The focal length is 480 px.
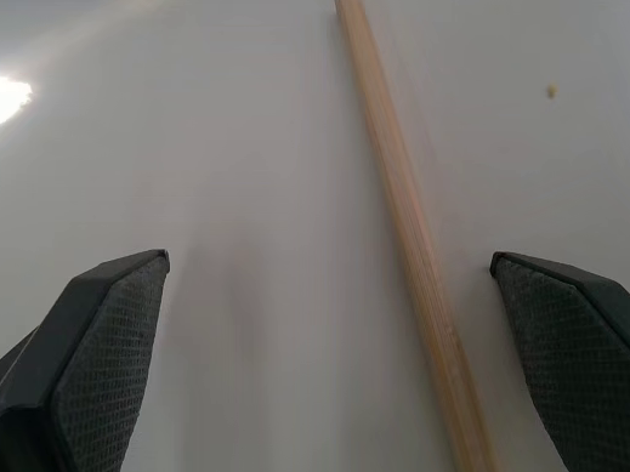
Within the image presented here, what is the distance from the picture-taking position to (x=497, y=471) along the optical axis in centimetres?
8.7

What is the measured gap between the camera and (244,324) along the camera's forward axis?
0.104 metres

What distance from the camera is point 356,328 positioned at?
3.97 inches

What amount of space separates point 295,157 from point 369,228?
2.7cm

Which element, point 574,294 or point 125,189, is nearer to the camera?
point 574,294

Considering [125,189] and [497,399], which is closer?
[497,399]

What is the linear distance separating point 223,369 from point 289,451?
2.1cm

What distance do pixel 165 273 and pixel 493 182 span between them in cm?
7.8

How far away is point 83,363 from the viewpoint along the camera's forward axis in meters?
0.061

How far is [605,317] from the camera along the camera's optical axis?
7.0cm

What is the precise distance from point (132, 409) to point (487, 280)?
0.241 ft

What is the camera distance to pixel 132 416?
0.259 ft

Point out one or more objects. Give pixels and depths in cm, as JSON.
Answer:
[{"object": "loose chopstick", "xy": [409, 240], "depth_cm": 10.6}]

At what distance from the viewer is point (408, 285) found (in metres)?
0.103

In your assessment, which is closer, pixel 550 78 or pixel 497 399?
pixel 497 399

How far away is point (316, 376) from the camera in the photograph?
0.098 m

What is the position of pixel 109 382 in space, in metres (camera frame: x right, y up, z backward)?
(-0.030, -0.022, -0.069)

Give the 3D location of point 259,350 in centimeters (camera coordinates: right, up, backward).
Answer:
(-1.2, -2.4, -10.1)
